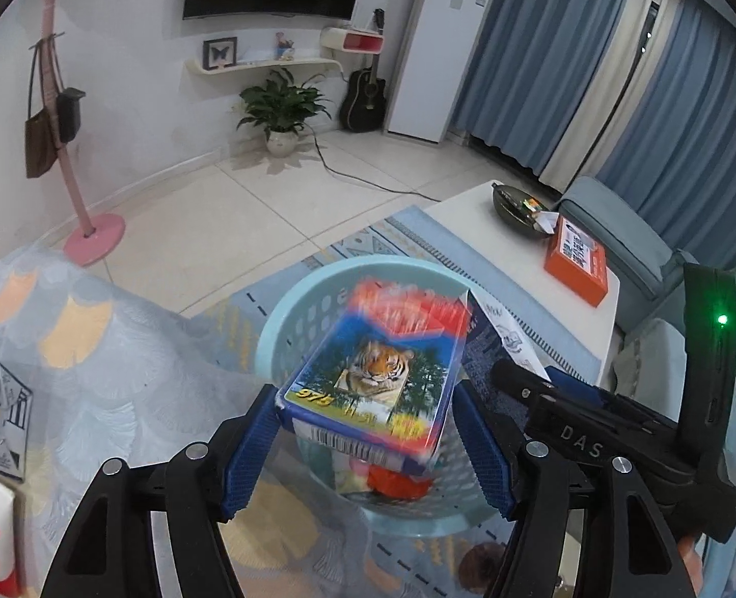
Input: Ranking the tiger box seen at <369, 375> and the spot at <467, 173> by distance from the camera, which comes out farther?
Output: spot at <467, 173>
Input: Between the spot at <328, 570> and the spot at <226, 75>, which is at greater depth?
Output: spot at <226, 75>
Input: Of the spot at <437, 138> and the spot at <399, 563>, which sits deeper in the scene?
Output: spot at <437, 138>
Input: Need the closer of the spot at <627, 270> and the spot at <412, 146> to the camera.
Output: spot at <627, 270>
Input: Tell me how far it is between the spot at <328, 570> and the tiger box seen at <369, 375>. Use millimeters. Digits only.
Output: 84
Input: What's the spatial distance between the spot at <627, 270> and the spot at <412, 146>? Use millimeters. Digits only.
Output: 1722
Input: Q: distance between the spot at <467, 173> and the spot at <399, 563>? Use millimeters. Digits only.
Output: 2287
